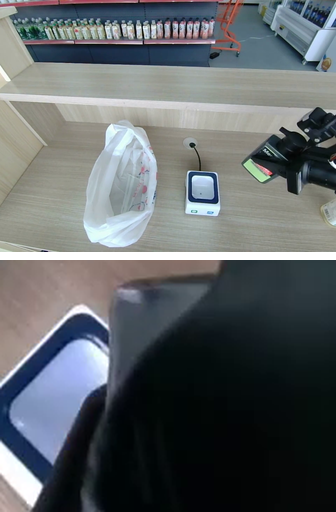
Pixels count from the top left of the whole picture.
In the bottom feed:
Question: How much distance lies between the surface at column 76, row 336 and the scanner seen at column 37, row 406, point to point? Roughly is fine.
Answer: 0.05 m

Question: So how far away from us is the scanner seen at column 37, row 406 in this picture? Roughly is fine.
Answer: 0.33 m

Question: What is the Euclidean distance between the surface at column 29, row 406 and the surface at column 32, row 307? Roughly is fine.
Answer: 0.11 m

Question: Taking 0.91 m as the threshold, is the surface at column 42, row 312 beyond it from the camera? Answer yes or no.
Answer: No

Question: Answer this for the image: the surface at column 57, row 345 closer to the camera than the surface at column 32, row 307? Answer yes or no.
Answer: Yes

